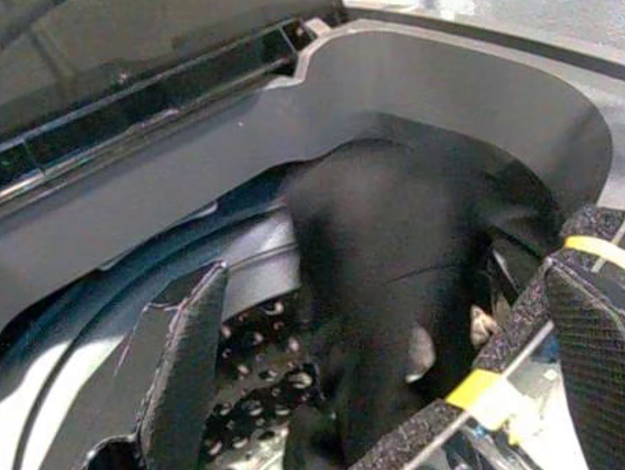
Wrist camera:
**Determine whether the spot at pixel (269, 220) is positioned at a distance of less than 340 mm from the camera. Answer yes or no.**
No

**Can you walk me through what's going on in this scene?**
The view looks down into an open top-loading washing machine with a grey rim and a metal drum full of holes. A dark piece of fabric is draped over the far side and hangs down into the drum. Black gripper fingers reach in from the bottom and right, with yellow bands visible on the right one.

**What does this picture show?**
It shows a robot gripper over an open top-loading washing machine with black fabric hanging inside it.

**is the camera less than 200 mm away from the spot at pixel (22, 136)
Answer yes or no.**
No

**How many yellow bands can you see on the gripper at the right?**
There are two yellow bands.

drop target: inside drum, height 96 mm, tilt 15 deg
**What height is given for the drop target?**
96 mm

**How far from the camera would you say the spot at pixel (616, 261) is, in mm? No need to be exact.**
185

**Would you say the black garment at (392, 281) lies more than 400 mm from where the camera is? Answer yes or no.**
No

